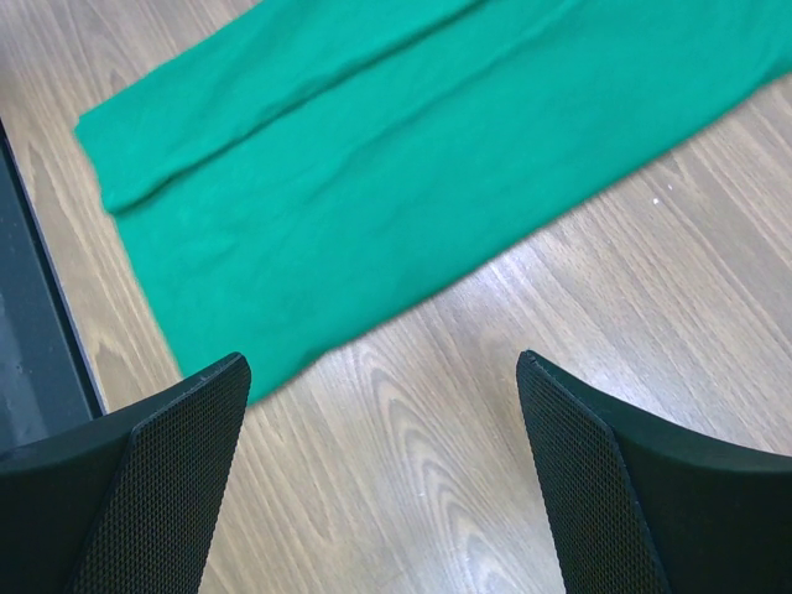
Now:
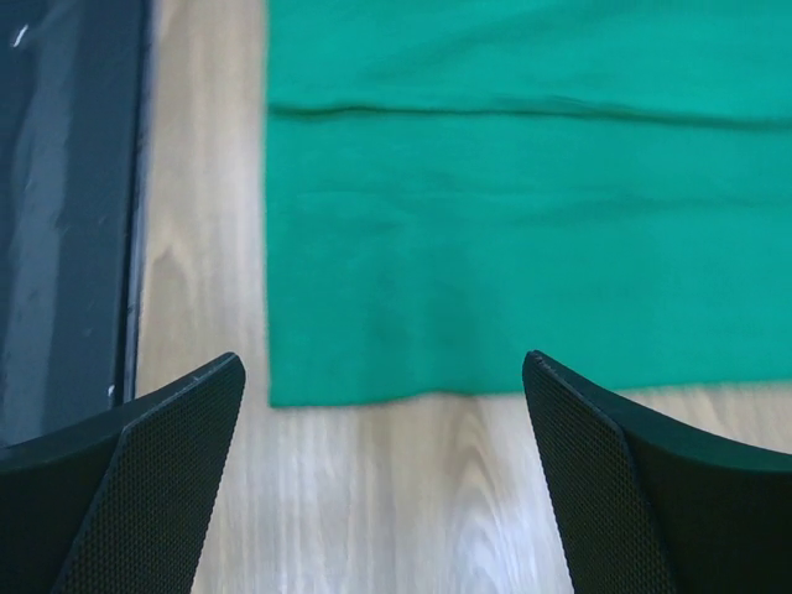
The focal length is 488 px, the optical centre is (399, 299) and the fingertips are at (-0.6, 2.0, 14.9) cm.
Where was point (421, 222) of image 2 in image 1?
[250, 234]
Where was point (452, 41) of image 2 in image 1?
[216, 89]
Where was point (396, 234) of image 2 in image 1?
[236, 254]
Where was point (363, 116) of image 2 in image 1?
[178, 180]
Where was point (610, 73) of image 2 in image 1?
[338, 40]
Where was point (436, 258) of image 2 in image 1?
[271, 255]
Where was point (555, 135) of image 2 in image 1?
[318, 111]
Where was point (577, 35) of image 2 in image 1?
[302, 28]
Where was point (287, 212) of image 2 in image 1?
[157, 281]
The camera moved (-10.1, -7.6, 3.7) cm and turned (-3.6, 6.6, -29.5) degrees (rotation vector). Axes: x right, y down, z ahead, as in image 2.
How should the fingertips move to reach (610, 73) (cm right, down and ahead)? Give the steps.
Same point in image 1: (338, 40)
Lens distortion: small
With the camera's turn undone = (338, 40) rotated by (3.6, -6.6, 29.5) degrees = (430, -12)
Parallax in x = 430 − 610 = -180 px
Pixels from centre = 430 − 399 = 31 px
Depth = (focal length × move right − pixels from centre × move ahead) / parallax = (488 × (-10.1) − 31 × 3.7) / (-180) = (-4928.8 − 114.7) / (-180) = -5043.5 / (-180) = 28.0 cm
Right of the camera ≈ 12.3 cm
Down from the camera ≈ -13.1 cm
From the fingertips = (right, down, depth) − fingertips = (12.3, -13.1, 28.0) − (-0.6, 2.0, 14.9) = (12.9, -15.1, 13.1) cm
Between the fingers? no
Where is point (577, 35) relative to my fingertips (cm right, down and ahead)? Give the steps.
Same point in image 1: (302, 28)
Lens distortion: small
With the camera's turn undone = (302, 28) rotated by (3.6, -6.6, 29.5) degrees = (404, -44)
Parallax in x = 404 − 577 = -173 px
Pixels from centre = 404 − 399 = 5 px
Depth = (focal length × move right − pixels from centre × move ahead) / parallax = (488 × (-10.1) − 5 × 3.7) / (-173) = (-4928.8 − 18.5) / (-173) = -4947.3 / (-173) = 28.6 cm
Right of the camera ≈ 10.6 cm
Down from the camera ≈ -15.7 cm
From the fingertips = (right, down, depth) − fingertips = (10.6, -15.7, 28.6) − (-0.6, 2.0, 14.9) = (11.2, -17.7, 13.7) cm
Between the fingers? no
